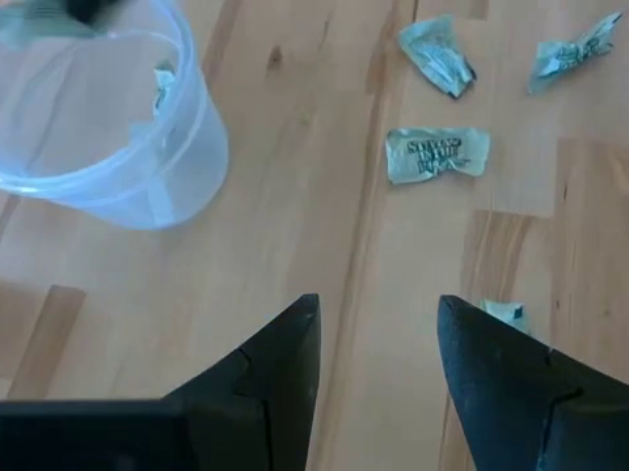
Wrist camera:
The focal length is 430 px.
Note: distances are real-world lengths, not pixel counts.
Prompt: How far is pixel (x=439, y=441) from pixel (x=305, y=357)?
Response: 13.8 cm

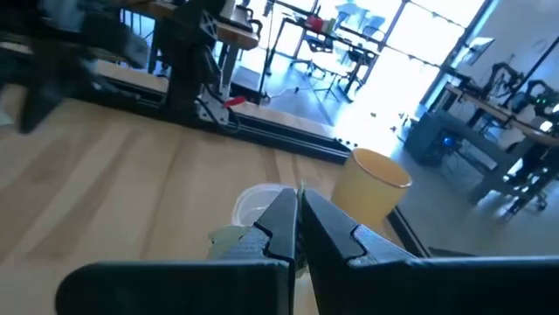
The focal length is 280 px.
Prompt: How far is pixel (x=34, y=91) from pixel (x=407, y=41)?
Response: 479.9 cm

